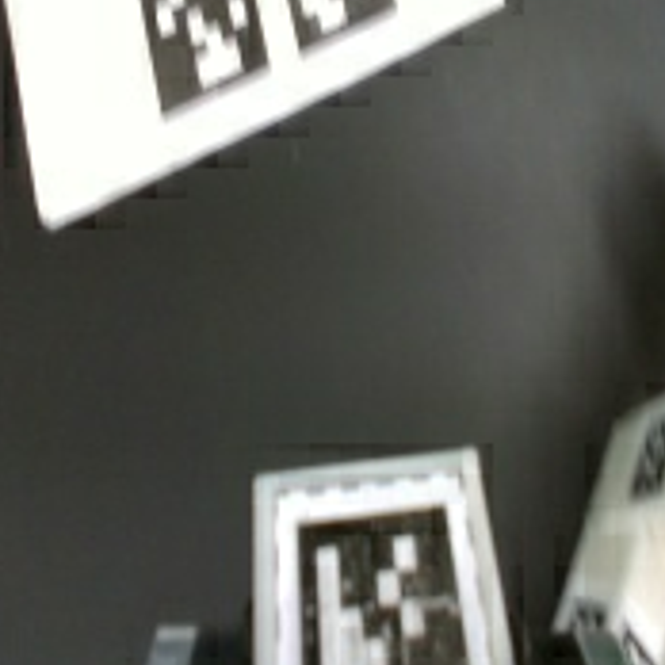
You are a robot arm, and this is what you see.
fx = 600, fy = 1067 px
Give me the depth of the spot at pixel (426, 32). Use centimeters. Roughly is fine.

approx. 28 centimeters

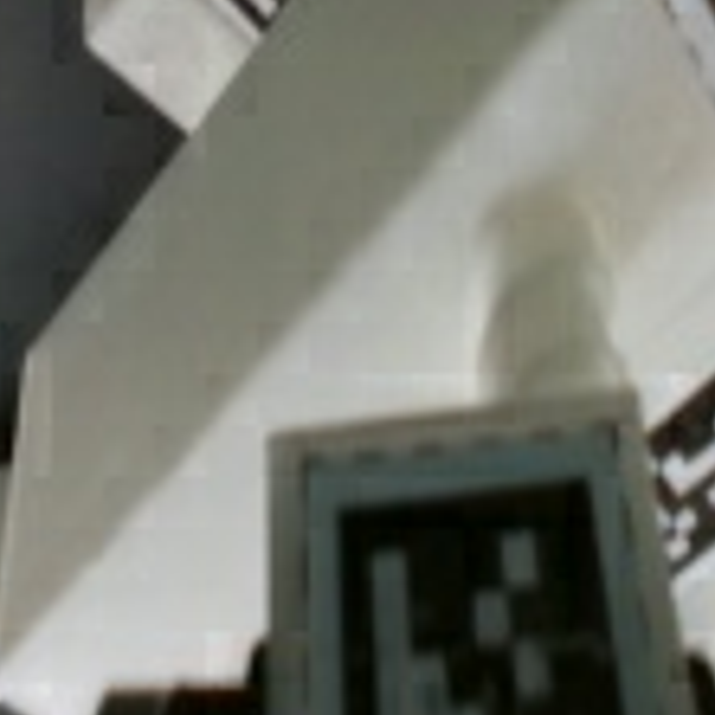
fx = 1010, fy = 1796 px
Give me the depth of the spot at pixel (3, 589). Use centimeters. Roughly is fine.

approx. 14 centimeters

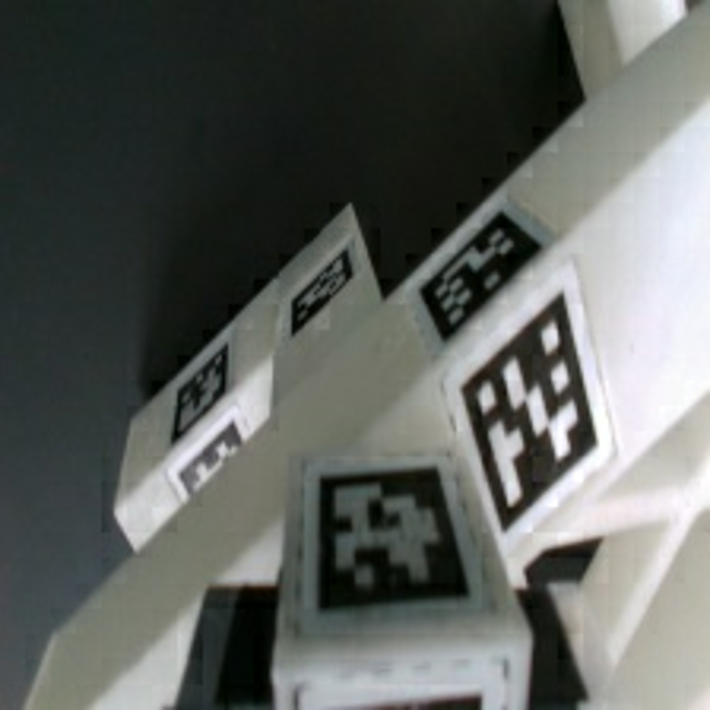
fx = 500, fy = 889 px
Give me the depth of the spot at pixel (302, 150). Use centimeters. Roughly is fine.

approx. 17 centimeters

